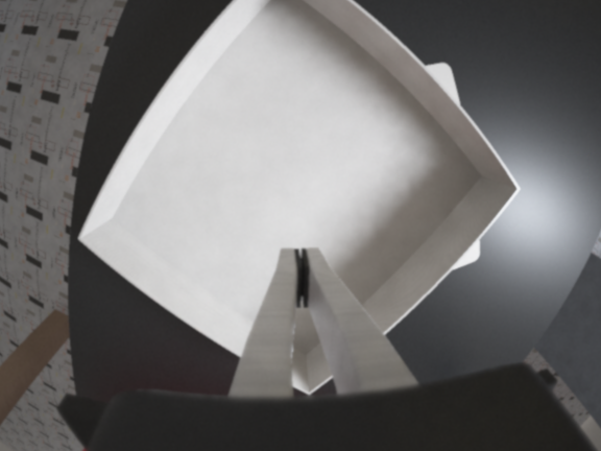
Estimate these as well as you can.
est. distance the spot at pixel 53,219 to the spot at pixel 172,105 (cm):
122.4
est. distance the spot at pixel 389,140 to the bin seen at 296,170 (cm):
10.1
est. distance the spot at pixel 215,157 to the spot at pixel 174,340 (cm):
25.3
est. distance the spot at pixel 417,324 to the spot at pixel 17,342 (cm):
222.8
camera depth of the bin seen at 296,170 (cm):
30.5
